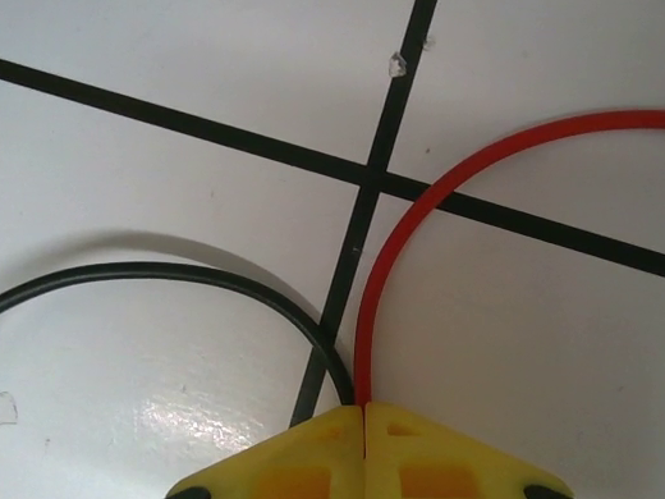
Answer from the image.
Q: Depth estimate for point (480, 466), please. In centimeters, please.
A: 6.8
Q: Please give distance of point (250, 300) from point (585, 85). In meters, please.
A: 0.073
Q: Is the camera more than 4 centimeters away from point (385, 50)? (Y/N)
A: Y
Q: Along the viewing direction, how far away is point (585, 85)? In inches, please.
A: 3.4
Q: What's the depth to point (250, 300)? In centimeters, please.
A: 10.0
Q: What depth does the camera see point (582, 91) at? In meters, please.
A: 0.087
